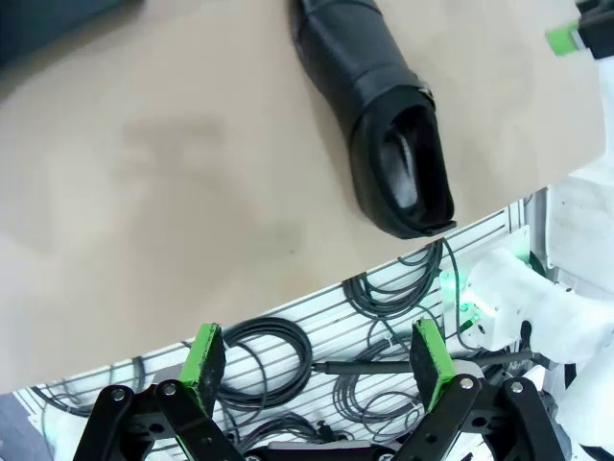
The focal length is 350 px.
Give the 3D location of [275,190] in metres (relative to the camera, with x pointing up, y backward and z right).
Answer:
(0.040, -0.314, -0.028)

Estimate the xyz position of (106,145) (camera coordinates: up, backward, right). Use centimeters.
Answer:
(7.8, -26.1, -17.3)

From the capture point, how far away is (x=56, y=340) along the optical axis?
29.3 centimetres

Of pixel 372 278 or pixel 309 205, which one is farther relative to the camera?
pixel 372 278

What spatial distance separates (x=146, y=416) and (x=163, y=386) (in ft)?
0.04

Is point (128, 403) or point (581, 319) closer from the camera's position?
point (128, 403)

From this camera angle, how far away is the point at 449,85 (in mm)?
329

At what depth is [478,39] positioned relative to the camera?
1.057 ft

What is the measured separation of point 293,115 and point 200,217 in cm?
12.3

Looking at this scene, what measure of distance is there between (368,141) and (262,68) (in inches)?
4.83

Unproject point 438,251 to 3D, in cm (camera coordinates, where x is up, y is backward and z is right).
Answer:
(-2.7, -55.0, 22.1)

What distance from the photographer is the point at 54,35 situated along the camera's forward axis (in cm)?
17.4

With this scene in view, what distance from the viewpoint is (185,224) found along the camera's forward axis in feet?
0.98

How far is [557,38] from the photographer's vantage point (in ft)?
0.59

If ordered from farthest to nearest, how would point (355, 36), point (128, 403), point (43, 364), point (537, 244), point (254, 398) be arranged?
point (537, 244)
point (254, 398)
point (43, 364)
point (355, 36)
point (128, 403)

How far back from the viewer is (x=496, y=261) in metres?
0.57

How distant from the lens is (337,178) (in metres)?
0.33

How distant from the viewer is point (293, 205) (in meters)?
0.32

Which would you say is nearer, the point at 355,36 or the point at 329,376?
the point at 355,36

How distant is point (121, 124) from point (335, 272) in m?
0.25

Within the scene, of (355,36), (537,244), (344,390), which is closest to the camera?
(355,36)

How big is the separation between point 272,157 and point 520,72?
0.34 m

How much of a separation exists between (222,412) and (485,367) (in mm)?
576
